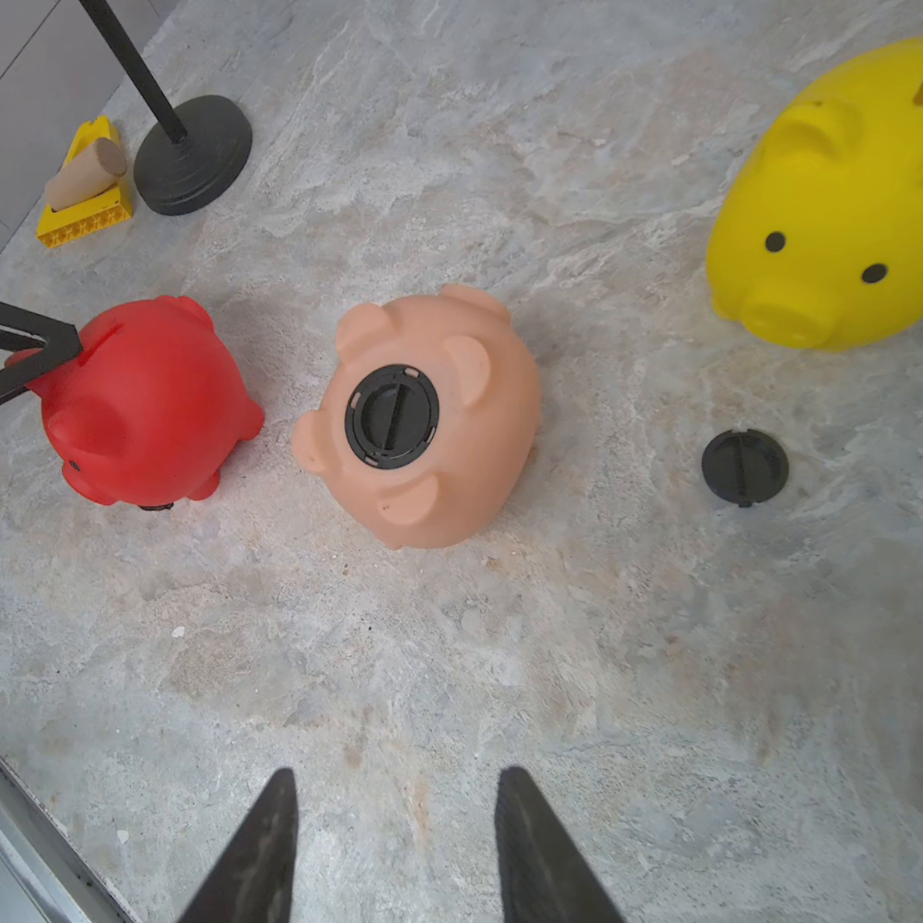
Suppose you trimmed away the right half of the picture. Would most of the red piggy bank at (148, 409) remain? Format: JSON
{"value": "yes"}

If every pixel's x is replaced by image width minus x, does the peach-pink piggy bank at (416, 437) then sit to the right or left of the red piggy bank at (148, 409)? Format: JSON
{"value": "left"}

